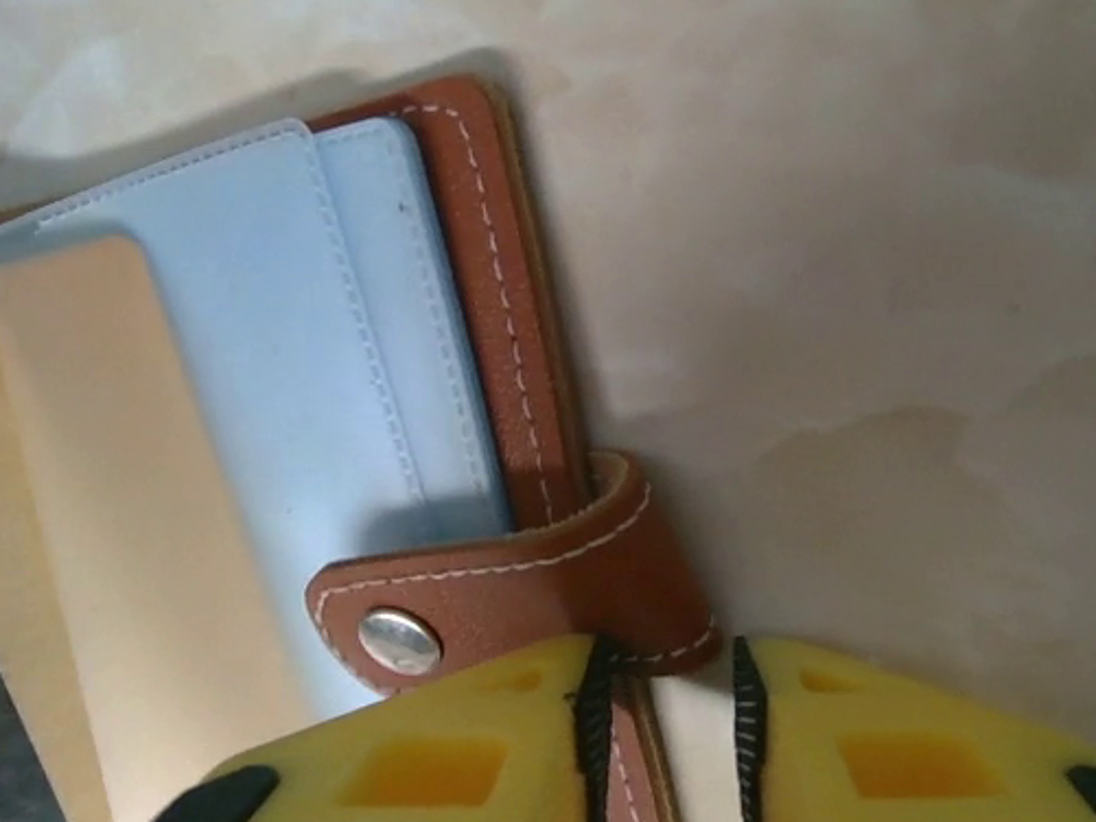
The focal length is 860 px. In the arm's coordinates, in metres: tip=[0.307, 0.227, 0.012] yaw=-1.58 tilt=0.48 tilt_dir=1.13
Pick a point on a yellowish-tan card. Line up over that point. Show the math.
Yellowish-tan card: at (49, 543)
Spot straight below the gripper: (677, 677)
Gap right in the image ≈ -0.087 m
Gap up in the image ≈ 0.004 m
Image right, in the arm's axes = (cos(yaw), sin(yaw)) = (cos(-1.58), sin(-1.58)) = (-0.009, -1.000)
Image up, in the arm's axes = (-sin(yaw), cos(yaw)) = (1.000, -0.009)
Move = gap right * image right + gap up * image up = -0.087 * (-0.009, -1.000) + 0.004 * (1.000, -0.009) = (0.005, 0.087) m
Target = tip + move = (0.307, 0.227) + (0.005, 0.087) = (0.312, 0.314) m
Length of the move = sqrt(0.005^2 + 0.087^2) = 0.087 m
Already lined up (within 0.02 m)? 0.087 >= 0.02, so no
